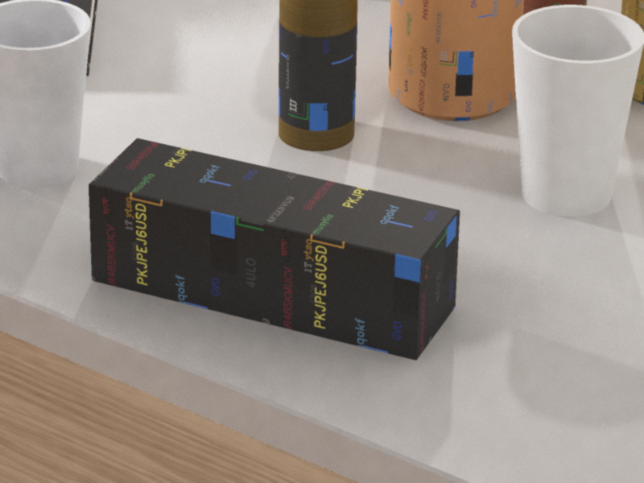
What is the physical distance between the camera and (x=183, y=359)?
4.674 feet

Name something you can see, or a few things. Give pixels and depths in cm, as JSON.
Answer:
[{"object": "box", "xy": [275, 247], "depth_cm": 142.8}]

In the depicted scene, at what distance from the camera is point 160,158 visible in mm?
1486

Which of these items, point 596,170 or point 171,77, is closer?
point 596,170

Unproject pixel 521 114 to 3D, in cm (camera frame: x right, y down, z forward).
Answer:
(12.0, -7.6, 155.0)

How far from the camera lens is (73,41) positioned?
1.537 metres

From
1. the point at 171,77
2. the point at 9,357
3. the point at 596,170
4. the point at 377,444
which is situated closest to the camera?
the point at 377,444

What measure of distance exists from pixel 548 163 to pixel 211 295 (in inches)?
9.07

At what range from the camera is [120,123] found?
166.1 centimetres

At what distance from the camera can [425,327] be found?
1.428m

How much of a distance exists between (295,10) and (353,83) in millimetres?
67

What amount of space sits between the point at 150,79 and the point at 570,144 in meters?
0.322

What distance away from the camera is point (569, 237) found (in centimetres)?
154.6

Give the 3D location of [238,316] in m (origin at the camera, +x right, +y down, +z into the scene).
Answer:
(-0.047, 0.043, 1.463)

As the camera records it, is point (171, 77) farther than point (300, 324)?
Yes

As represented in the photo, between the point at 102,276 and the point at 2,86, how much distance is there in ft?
0.471

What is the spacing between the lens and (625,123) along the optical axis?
1.549 meters

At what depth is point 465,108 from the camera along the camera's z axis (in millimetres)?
1661
